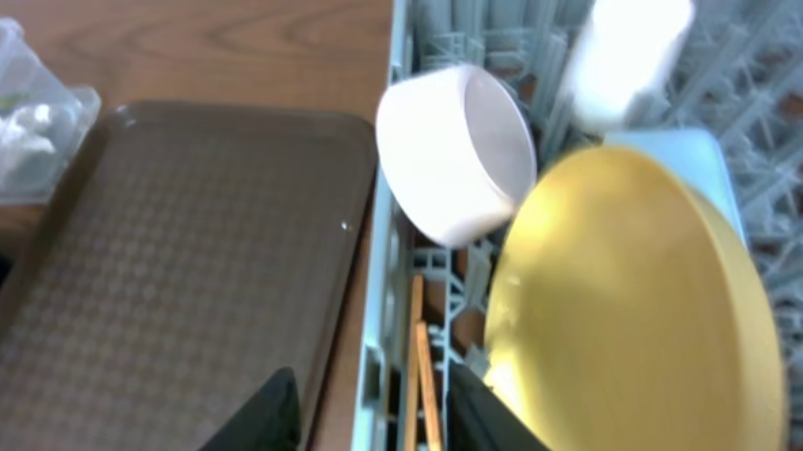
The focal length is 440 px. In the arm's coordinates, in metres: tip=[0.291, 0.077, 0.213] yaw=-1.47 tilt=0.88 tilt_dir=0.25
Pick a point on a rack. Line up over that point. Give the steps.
Rack: pixel (762, 110)
Going straight down, the gripper lands at: (422, 433)
Gap right in the picture ≈ 0.261 m
Gap up in the picture ≈ 0.219 m
Picture right, in the arm's axes = (cos(yaw), sin(yaw)) = (cos(-1.47), sin(-1.47)) = (0.101, -0.995)
Picture up, in the arm's axes = (-sin(yaw), cos(yaw)) = (0.995, 0.101)
Move = gap right · picture right + gap up · picture up = 0.261 · (0.101, -0.995) + 0.219 · (0.995, 0.101) = (0.244, -0.238) m
New position = tip + move = (0.291, 0.077) + (0.244, -0.238) = (0.535, -0.161) m
Distance to move = √(0.244² + (-0.238)²) = 0.341 m
Lined up before the move (within 0.02 m)? 0.341 ≥ 0.02, so no
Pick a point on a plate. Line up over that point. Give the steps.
Plate: pixel (627, 326)
Going straight down, the gripper lands at: (422, 433)
Gap right in the picture ≈ 0.095 m
Gap up in the picture ≈ 0.039 m
Picture right, in the arm's axes = (cos(yaw), sin(yaw)) = (cos(-1.47), sin(-1.47)) = (0.101, -0.995)
Picture up, in the arm's axes = (-sin(yaw), cos(yaw)) = (0.995, 0.101)
Move = gap right · picture right + gap up · picture up = 0.095 · (0.101, -0.995) + 0.039 · (0.995, 0.101) = (0.048, -0.091) m
New position = tip + move = (0.291, 0.077) + (0.048, -0.091) = (0.339, -0.014) m
Distance to move = √(0.048² + (-0.091)²) = 0.103 m
Lined up before the move (within 0.02 m)? 0.103 ≥ 0.02, so no
